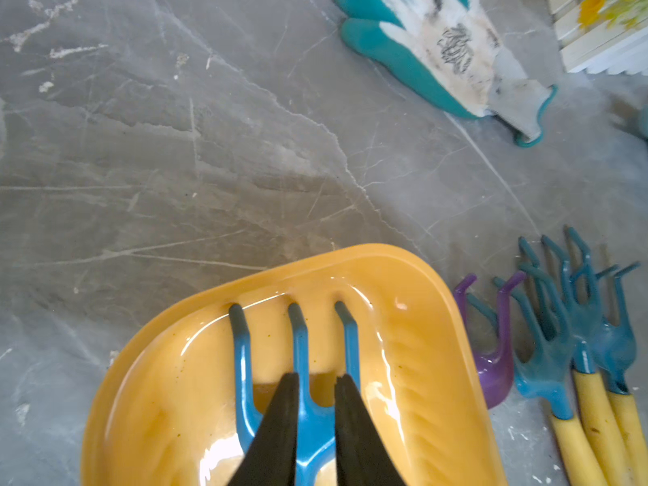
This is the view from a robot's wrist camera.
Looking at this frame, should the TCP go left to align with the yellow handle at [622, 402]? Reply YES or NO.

NO

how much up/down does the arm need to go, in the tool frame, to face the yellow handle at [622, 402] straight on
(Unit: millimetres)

down: 150mm

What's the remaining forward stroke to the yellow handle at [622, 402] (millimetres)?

93mm

